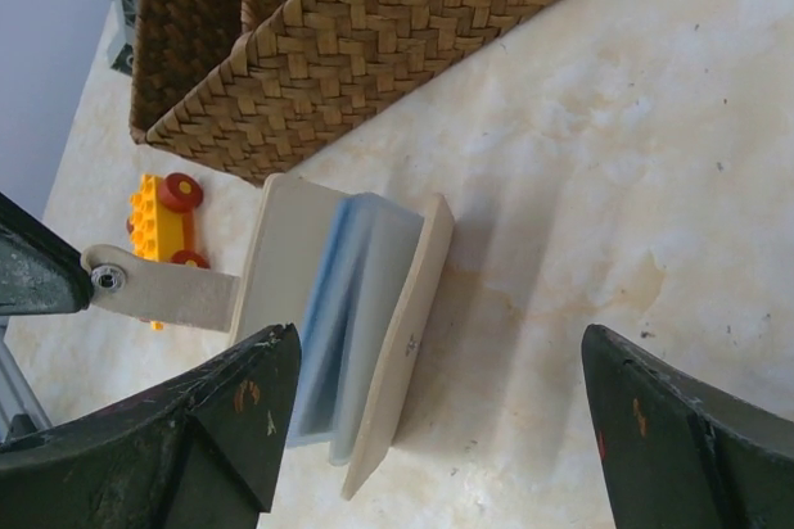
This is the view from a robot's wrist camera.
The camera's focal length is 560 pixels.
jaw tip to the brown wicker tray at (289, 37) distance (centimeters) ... 15.7
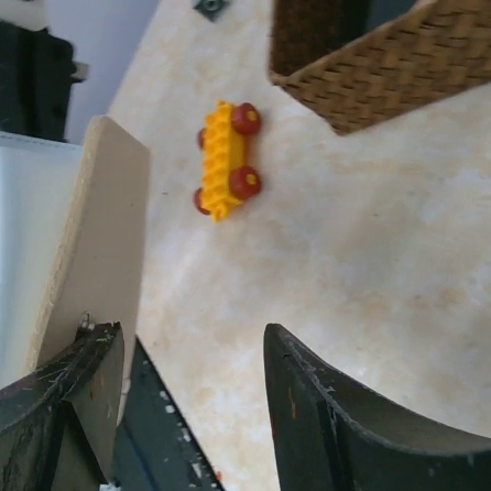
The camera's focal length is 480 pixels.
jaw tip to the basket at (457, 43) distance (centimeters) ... 22.2
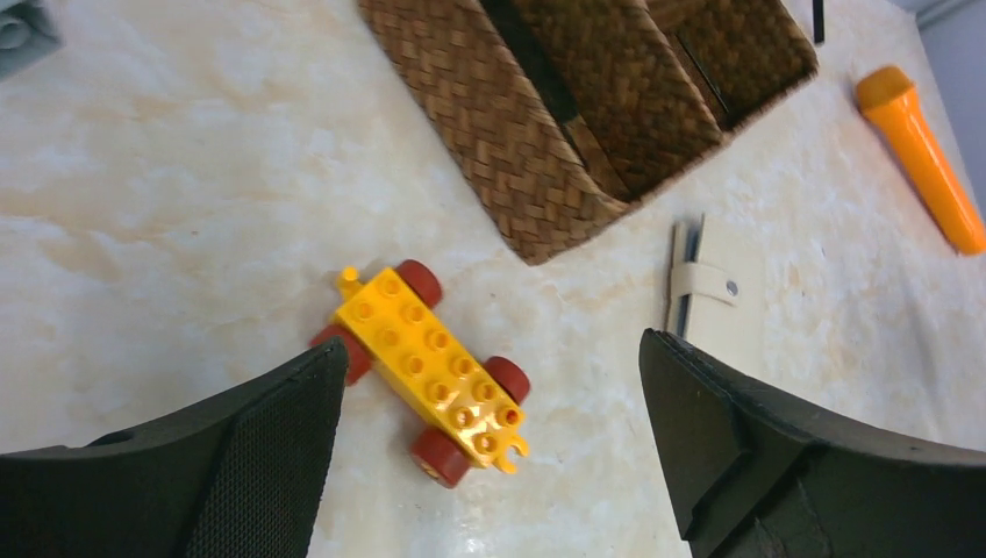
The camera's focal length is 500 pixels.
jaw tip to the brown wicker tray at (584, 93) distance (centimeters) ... 23.9
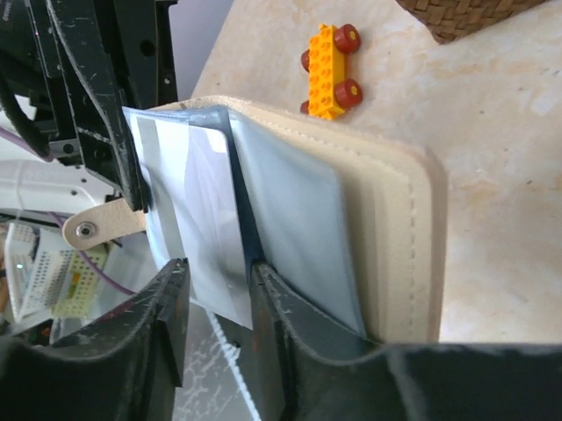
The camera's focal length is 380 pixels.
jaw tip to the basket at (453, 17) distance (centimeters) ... 27.3
